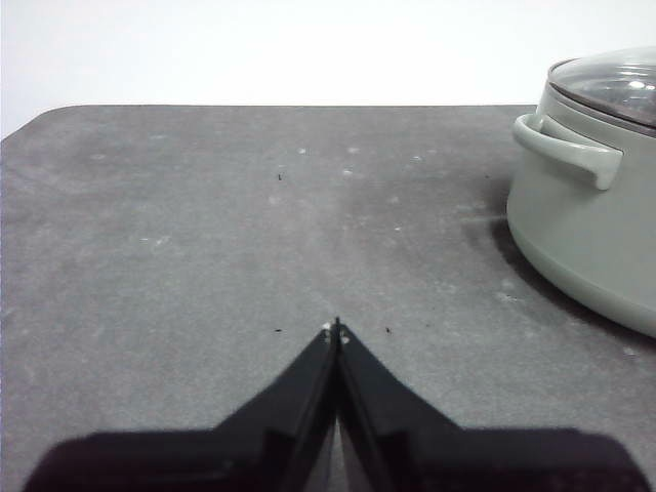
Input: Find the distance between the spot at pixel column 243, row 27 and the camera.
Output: approximately 691 millimeters
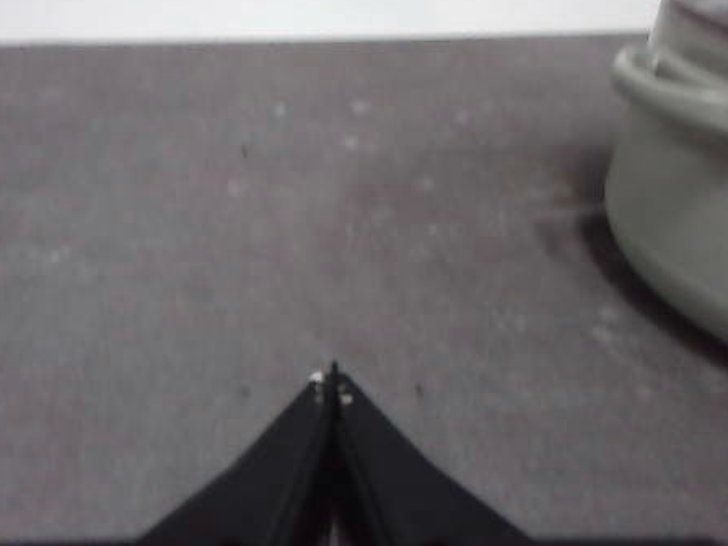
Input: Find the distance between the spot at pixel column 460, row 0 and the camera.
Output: approximately 761 millimeters
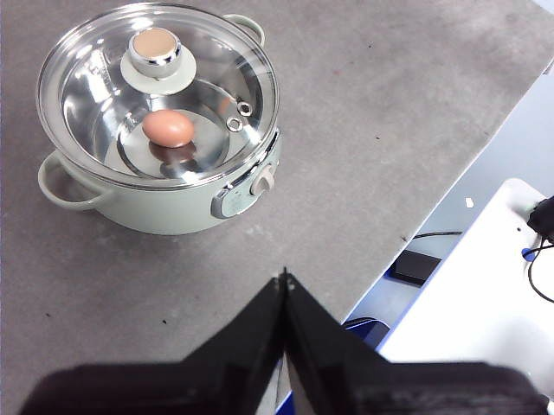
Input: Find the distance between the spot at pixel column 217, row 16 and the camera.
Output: approximately 457 millimeters
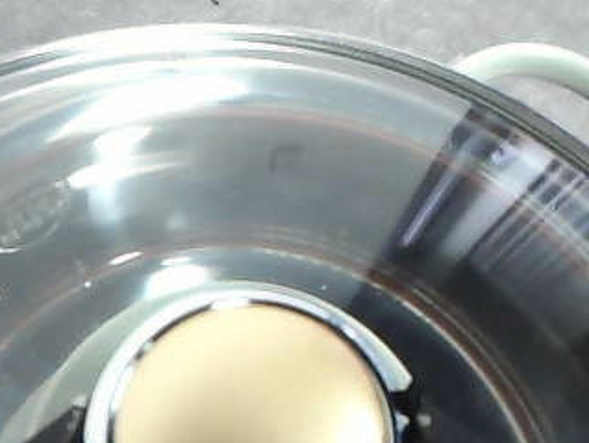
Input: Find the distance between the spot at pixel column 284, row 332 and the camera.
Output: approximately 111 millimeters
